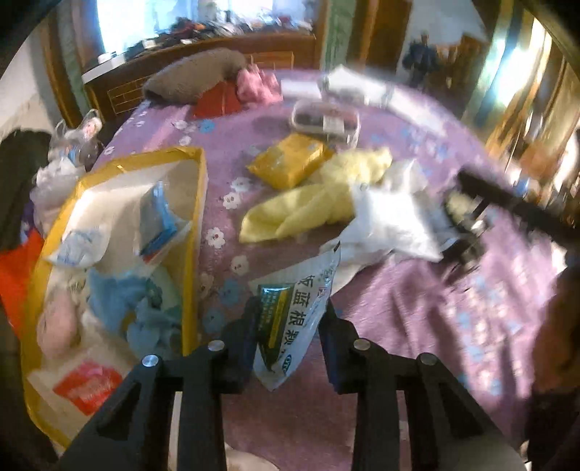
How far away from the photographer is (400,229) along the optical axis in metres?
0.169

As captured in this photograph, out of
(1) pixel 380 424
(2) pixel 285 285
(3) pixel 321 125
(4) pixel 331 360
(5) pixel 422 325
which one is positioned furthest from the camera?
(3) pixel 321 125

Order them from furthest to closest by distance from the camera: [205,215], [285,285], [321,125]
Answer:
[321,125]
[205,215]
[285,285]

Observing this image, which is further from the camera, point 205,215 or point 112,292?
point 205,215

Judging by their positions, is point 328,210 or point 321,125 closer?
point 328,210

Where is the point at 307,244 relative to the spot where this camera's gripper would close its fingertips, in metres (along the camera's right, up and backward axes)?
(0.017, 0.035, -0.071)

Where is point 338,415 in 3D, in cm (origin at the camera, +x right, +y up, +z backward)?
(3.7, -12.7, -12.7)

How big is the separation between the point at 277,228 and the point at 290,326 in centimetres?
10.8

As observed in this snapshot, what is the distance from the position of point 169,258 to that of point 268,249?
0.279ft

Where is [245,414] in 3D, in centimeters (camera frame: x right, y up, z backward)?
(-3.1, -12.2, -12.4)

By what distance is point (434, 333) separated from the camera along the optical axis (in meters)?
0.161

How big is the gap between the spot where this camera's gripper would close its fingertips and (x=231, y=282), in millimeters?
67

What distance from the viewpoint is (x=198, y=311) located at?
0.533ft

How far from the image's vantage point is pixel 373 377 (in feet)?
0.197

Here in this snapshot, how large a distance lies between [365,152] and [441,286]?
0.521ft

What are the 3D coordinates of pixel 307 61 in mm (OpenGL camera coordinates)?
(95, 922, -840)

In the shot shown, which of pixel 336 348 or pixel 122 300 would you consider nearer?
pixel 336 348

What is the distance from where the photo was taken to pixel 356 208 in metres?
0.177

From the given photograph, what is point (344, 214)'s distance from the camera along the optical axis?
0.198 meters

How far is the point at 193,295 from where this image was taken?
13.3 centimetres

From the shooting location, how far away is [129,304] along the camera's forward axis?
111 mm

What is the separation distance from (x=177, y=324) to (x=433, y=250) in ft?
0.671

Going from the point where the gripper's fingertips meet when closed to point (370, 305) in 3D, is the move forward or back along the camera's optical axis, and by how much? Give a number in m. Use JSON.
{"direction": "forward", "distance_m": 0.043}

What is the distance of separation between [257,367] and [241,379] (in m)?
0.038

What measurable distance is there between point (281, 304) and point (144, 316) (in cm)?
8.4

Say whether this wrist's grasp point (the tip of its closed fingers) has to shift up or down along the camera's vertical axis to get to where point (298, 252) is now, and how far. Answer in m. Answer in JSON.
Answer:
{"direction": "up", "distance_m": 0.028}

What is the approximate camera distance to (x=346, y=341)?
0.085m
